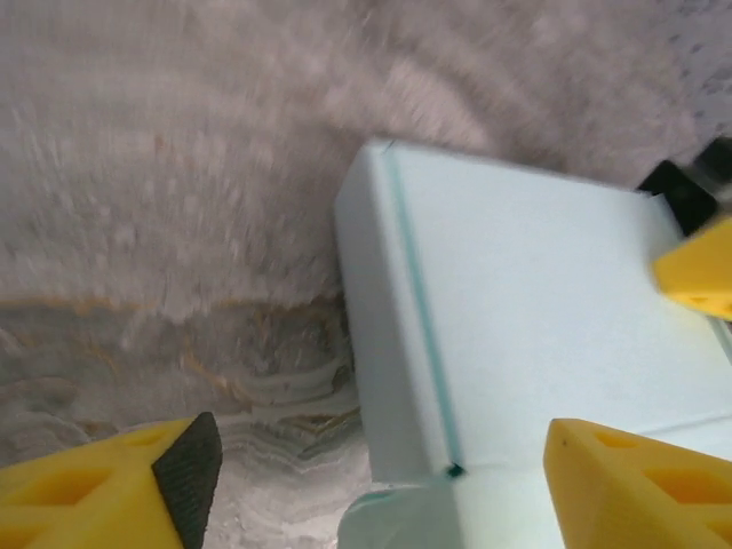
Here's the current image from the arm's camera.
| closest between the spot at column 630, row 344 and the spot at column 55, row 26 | spot at column 55, row 26 |
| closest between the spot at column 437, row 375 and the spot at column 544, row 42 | spot at column 437, row 375 |
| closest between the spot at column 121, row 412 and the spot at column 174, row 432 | spot at column 174, row 432 |
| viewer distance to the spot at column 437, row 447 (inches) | 4.5 |
